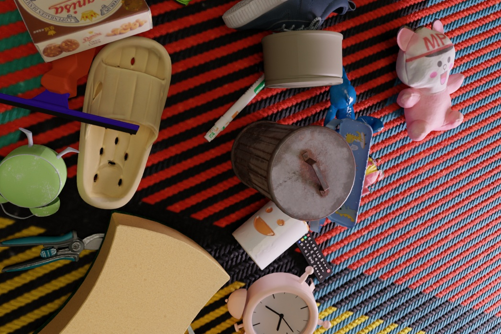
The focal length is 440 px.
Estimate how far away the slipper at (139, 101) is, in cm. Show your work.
Edges: (138, 36), (99, 208)
True size across the line of sight ~ 25.2 cm
Size in the image = sqrt((138 - 99)**2 + (208 - 36)**2) = 176 px
Distance = focal length * true size / size in the image = 440 * 25.2 / 176 = 63.0 cm
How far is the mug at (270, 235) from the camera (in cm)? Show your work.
Edges: (255, 263), (305, 221)
True size across the line of sight ~ 11.1 cm
Size in the image = sqrt((305 - 255)**2 + (263 - 221)**2) = 65 px
Distance = focal length * true size / size in the image = 440 * 11.1 / 65 = 75.1 cm
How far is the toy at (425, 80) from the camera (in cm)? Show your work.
Edges: (407, 26), (441, 130)
True size across the line of sight ~ 20.5 cm
Size in the image = sqrt((441 - 407)**2 + (130 - 26)**2) = 109 px
Distance = focal length * true size / size in the image = 440 * 20.5 / 109 = 82.8 cm
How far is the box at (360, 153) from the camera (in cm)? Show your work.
Edges: (337, 119), (318, 232)
True size across the line of sight ~ 19.7 cm
Size in the image = sqrt((337 - 318)**2 + (232 - 119)**2) = 115 px
Distance = focal length * true size / size in the image = 440 * 19.7 / 115 = 75.4 cm
